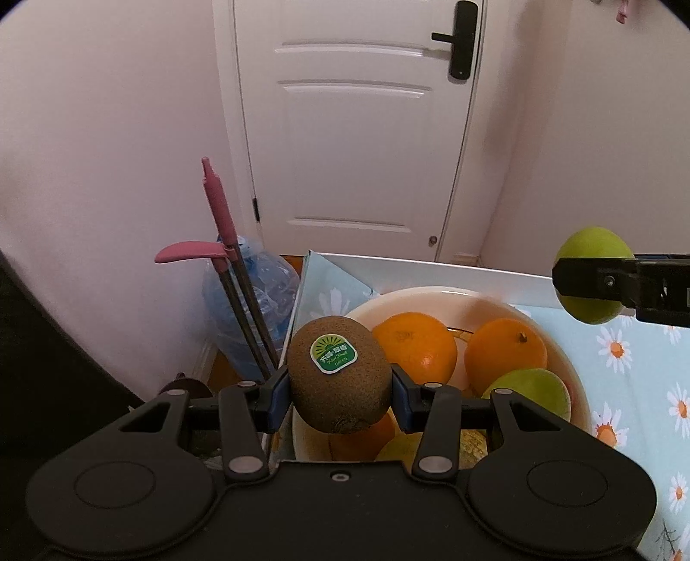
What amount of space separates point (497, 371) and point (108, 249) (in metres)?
0.708

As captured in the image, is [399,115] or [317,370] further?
[399,115]

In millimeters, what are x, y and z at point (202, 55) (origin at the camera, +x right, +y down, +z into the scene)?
(-424, -745, 704)

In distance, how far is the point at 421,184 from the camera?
112.4cm

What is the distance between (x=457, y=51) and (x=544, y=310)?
903mm

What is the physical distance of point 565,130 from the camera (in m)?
0.617

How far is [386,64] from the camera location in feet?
2.647

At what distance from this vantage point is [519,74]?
738 mm

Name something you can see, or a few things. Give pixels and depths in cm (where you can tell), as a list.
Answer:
- water jug [277,288]
- green fruit [528,391]
- pink-handled mop [220,206]: 34.2 cm
- cream bowl [431,295]: 24.2 cm
- brown kiwi [338,373]: 12.4 cm
- white door [358,129]: 99.2 cm

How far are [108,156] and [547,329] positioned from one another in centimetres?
78.1

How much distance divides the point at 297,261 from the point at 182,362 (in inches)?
28.19

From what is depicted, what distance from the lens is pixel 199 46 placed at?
67.2 centimetres

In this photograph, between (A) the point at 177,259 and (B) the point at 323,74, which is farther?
(B) the point at 323,74

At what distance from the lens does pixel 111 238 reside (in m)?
0.552

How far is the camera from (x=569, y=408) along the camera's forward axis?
0.459ft

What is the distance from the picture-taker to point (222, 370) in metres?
1.084

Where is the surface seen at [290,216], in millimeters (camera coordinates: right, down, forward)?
(-209, -341, 1300)

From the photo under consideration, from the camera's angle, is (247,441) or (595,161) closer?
(247,441)
